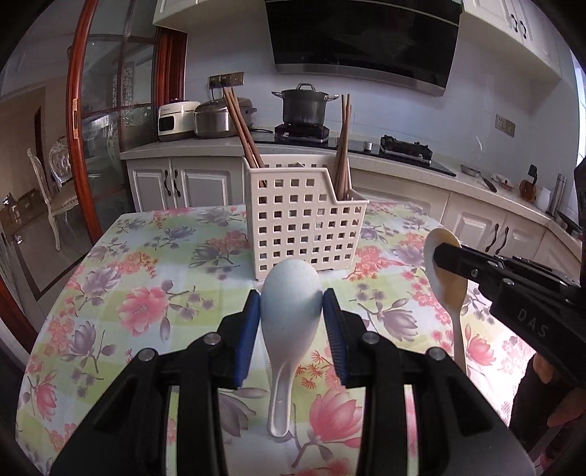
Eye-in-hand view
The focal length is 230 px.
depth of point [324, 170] 230mm
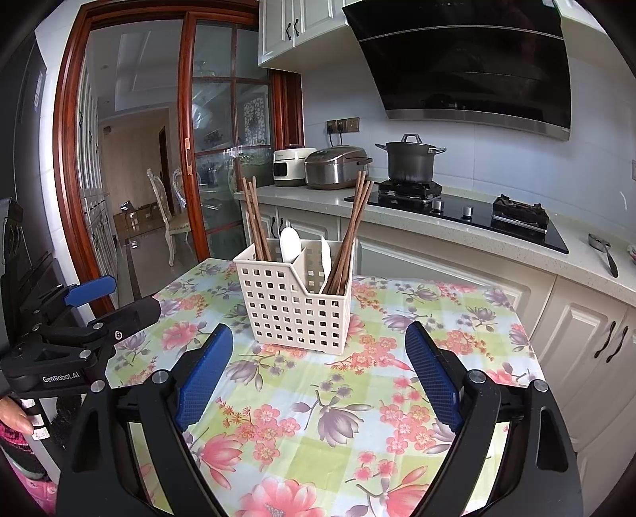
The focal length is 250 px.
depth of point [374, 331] 389mm
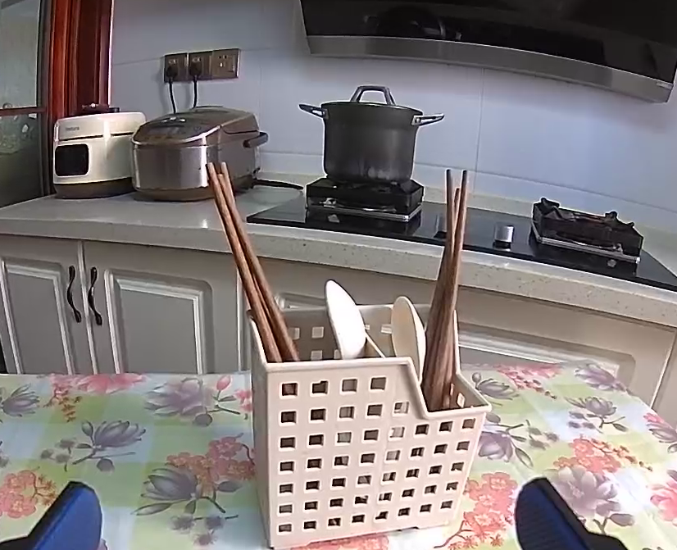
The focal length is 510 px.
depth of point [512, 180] 1246mm
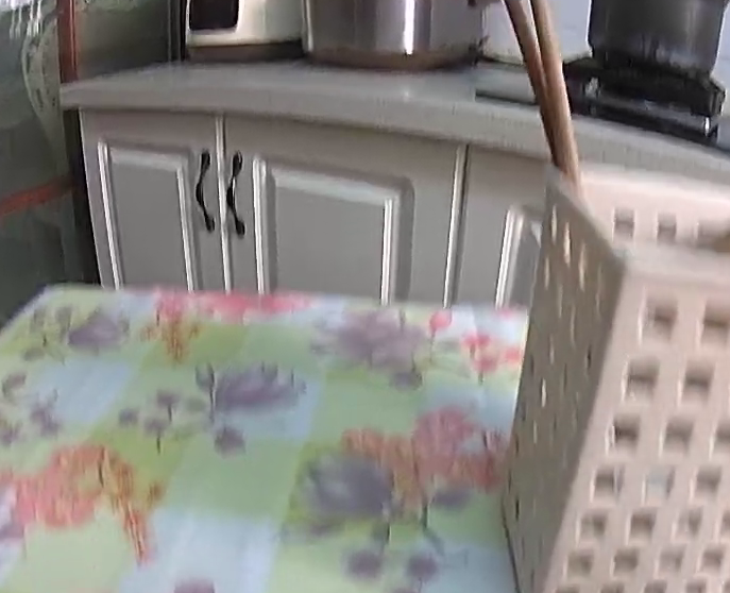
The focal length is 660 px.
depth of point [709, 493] 175mm
